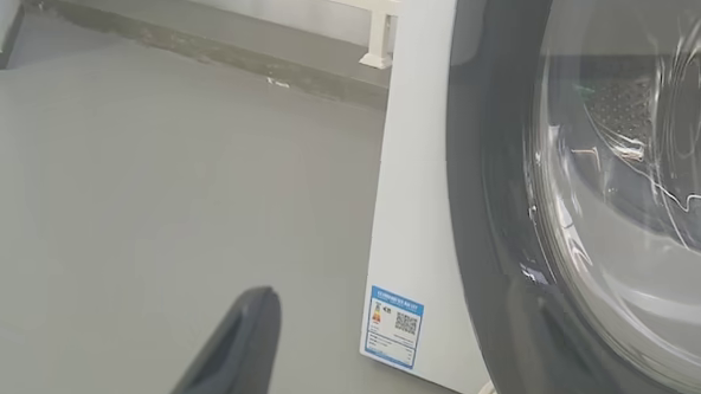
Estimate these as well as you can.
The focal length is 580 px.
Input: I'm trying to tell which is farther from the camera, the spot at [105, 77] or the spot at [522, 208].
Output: The spot at [105, 77]
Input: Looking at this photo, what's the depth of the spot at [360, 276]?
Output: About 0.853 meters
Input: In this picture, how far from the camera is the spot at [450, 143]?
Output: About 0.495 meters
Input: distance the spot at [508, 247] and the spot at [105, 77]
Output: About 1.125 meters
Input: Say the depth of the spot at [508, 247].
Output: About 0.495 meters
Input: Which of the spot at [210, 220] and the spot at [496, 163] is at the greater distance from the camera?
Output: The spot at [210, 220]
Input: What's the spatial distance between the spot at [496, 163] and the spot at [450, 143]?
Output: About 0.043 meters
